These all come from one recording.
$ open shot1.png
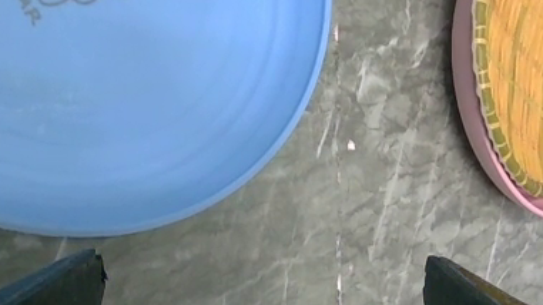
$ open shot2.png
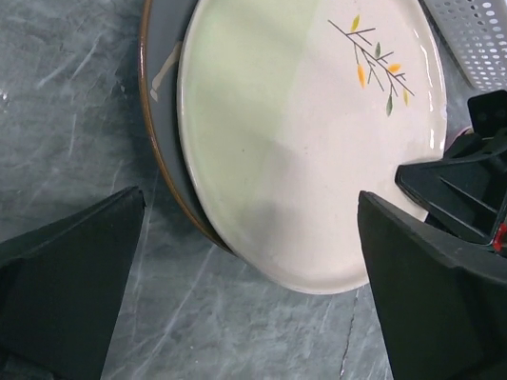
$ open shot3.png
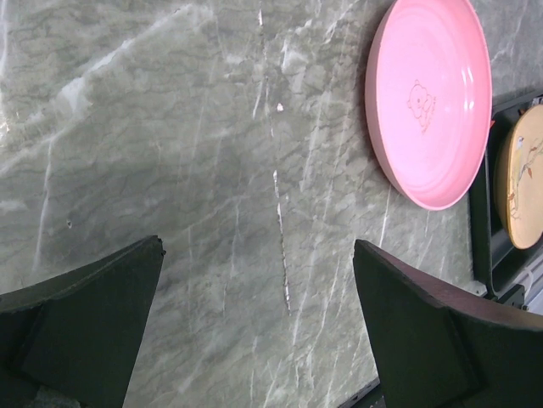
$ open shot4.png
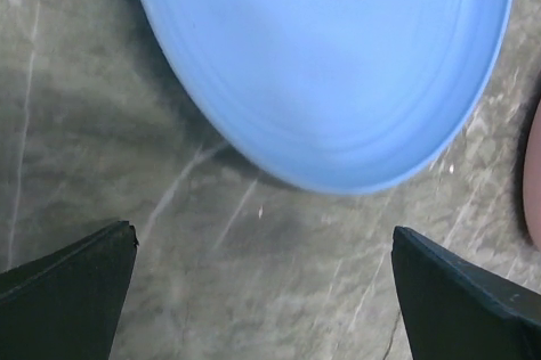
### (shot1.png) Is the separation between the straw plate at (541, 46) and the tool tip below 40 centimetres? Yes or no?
yes

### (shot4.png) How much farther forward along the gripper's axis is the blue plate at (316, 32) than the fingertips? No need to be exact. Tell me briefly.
About 8 centimetres along the axis.

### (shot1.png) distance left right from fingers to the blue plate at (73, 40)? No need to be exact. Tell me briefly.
Approximately 7 centimetres left.

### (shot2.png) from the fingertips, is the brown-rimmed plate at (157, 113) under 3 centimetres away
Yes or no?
no

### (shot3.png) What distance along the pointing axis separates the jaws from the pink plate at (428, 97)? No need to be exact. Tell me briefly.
Estimated 21 centimetres.

